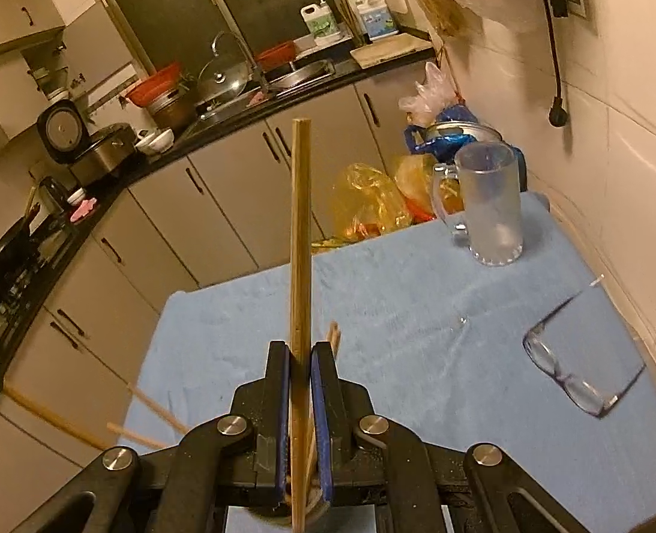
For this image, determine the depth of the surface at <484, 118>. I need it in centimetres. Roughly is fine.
Depth: 97 cm.
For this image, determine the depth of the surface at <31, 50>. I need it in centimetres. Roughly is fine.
Depth: 122 cm.
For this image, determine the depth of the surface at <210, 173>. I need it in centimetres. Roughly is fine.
Depth: 146 cm.
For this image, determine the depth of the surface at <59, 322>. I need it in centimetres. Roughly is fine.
Depth: 95 cm.
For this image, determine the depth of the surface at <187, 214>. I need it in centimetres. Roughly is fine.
Depth: 159 cm.
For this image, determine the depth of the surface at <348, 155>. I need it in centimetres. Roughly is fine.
Depth: 144 cm.
